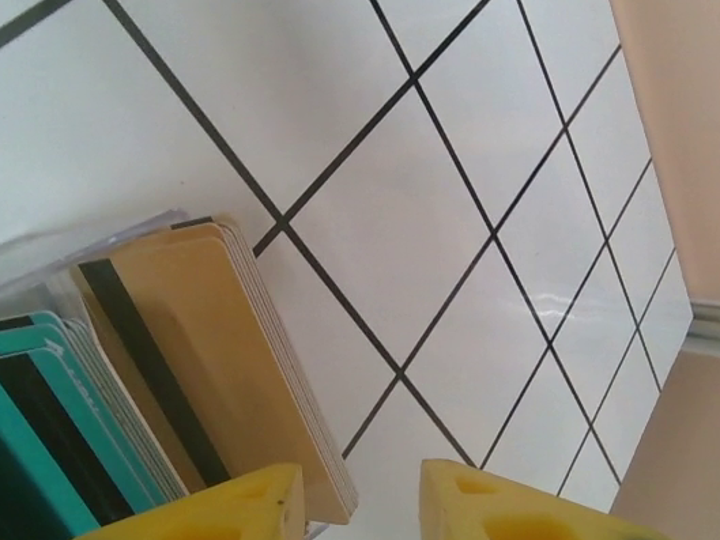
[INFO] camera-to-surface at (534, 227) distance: 13.2 inches
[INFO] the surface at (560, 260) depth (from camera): 14.1 inches
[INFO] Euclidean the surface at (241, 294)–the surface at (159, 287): 0.9 inches
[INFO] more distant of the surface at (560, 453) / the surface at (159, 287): The surface at (560, 453)
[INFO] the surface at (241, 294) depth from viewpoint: 4.7 inches
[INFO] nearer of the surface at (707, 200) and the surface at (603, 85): The surface at (603, 85)
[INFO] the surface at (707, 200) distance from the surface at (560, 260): 8.4 inches
